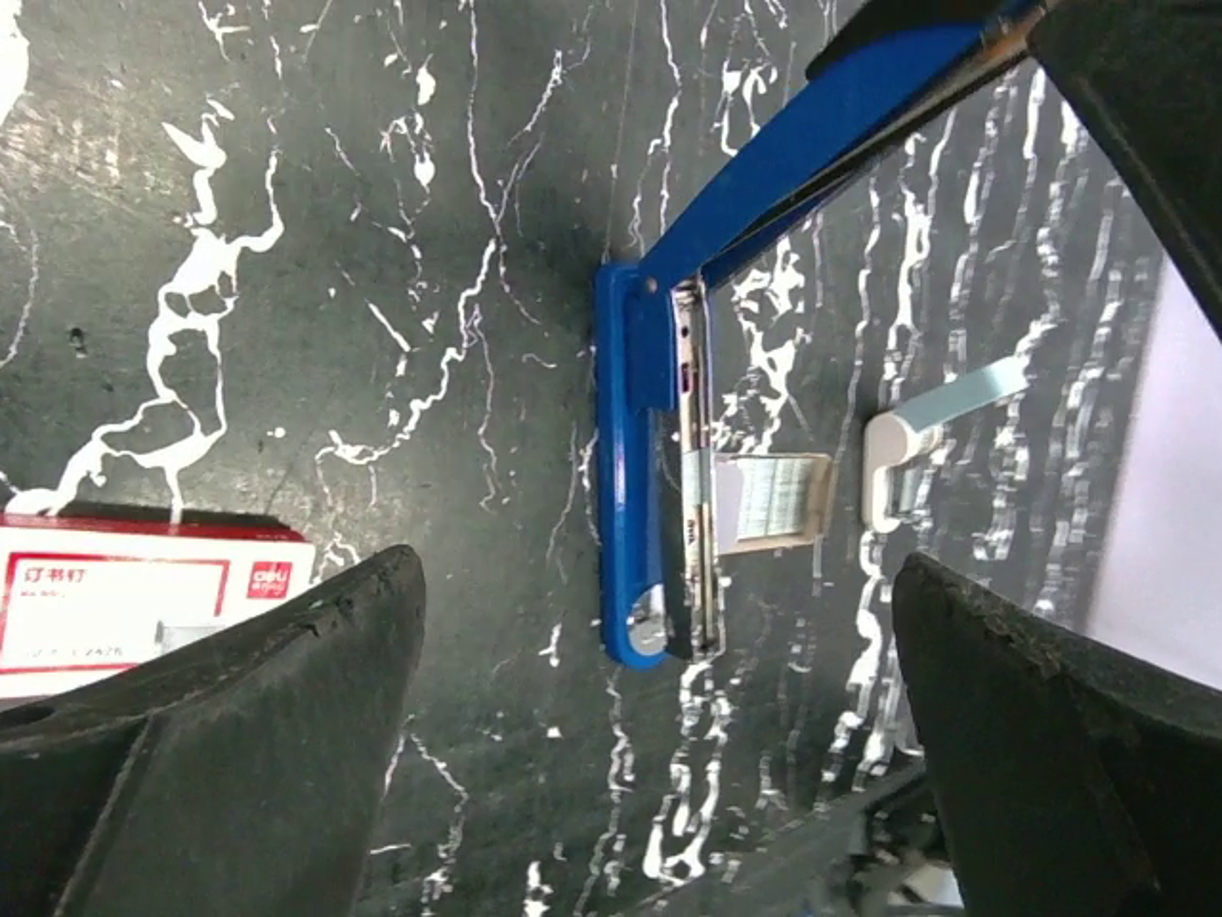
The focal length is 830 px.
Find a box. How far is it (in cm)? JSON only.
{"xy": [770, 488], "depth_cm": 35.7}
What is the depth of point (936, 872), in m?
0.503
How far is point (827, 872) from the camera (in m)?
0.477
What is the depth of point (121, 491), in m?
0.193
